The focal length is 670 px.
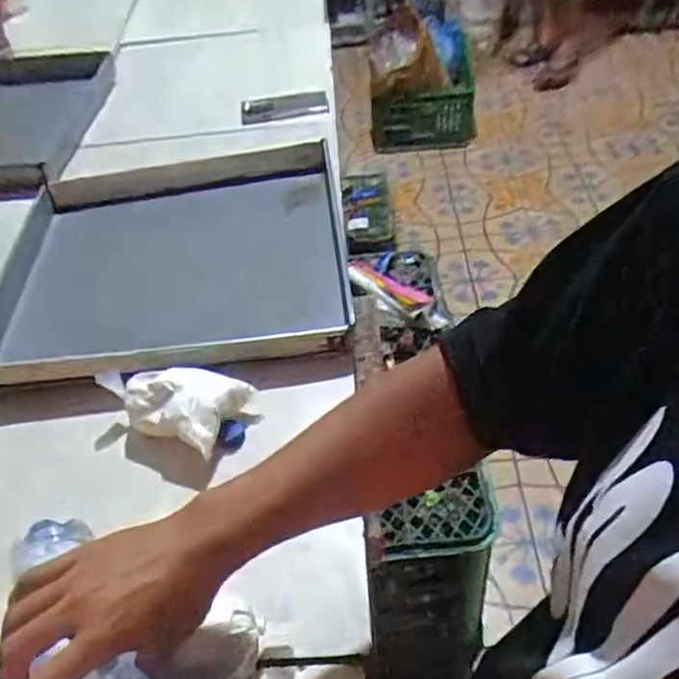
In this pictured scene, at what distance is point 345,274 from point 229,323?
498mm

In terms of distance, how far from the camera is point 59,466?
2.309 ft

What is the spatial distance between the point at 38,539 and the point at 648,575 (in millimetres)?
407

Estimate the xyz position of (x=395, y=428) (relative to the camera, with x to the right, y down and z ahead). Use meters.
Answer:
(0.037, 0.061, 0.445)

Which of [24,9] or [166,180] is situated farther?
[24,9]

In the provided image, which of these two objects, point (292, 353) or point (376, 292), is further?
point (376, 292)

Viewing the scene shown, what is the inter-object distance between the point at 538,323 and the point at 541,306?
0.40 inches

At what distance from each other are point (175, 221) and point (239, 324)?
443 mm

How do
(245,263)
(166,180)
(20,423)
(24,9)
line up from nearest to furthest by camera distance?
(20,423)
(166,180)
(245,263)
(24,9)

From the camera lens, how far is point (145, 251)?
127.3 centimetres

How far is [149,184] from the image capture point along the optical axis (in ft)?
3.551

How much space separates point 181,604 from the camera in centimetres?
40.5

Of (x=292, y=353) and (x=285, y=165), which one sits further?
(x=285, y=165)

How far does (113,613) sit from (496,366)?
0.910ft

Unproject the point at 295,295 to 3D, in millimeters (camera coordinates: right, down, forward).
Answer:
(-103, -96, 1561)

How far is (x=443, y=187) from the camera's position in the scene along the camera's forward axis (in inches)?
111.74

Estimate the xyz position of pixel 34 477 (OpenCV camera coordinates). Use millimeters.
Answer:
(-330, 149, 694)

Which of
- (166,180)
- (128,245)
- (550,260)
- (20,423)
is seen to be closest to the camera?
(550,260)

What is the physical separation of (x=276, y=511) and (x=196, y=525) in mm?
54

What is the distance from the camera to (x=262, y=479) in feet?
1.483

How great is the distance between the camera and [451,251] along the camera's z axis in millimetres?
2476

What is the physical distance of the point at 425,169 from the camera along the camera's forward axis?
2.881 meters

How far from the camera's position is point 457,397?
431 mm
